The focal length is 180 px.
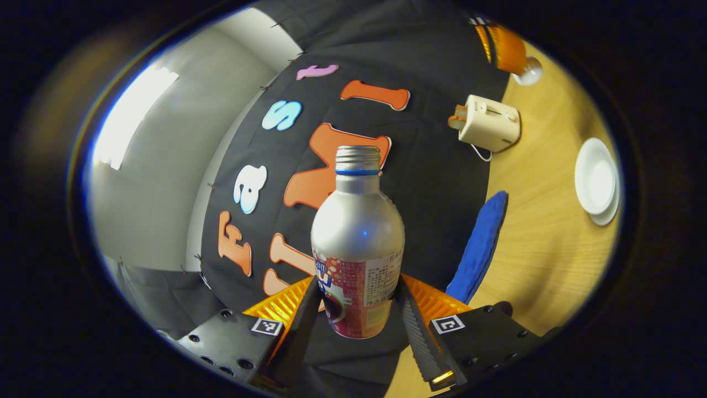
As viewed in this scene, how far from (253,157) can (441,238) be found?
2.847 feet

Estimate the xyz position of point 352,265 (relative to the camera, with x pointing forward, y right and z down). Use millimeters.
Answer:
(87, -1, 37)

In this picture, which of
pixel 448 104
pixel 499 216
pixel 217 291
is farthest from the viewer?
pixel 217 291

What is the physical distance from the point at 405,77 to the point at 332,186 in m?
0.604

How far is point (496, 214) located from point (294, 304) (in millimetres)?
490

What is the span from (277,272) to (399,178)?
1.861 feet

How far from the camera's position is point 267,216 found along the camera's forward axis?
2.049 ft

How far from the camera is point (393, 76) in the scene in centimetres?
55.5

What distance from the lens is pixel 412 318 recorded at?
7.5 cm

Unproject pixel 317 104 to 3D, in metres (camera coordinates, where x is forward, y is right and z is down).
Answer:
(0.677, -0.164, -0.513)

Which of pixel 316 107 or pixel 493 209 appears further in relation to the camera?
pixel 316 107

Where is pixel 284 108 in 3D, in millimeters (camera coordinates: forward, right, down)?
(741, -361, -562)

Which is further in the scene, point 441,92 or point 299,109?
point 299,109

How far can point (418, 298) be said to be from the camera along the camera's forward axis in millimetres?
92

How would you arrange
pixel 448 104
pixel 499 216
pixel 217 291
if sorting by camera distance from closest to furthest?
pixel 499 216 → pixel 448 104 → pixel 217 291

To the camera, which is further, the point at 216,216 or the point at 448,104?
the point at 216,216

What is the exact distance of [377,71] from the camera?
58.2 cm

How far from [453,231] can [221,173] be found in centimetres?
114.6

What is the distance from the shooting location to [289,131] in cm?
69.3

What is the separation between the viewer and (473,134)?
1.383ft

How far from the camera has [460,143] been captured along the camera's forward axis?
0.504 m

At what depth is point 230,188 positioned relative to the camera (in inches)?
28.99

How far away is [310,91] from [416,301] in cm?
96.2
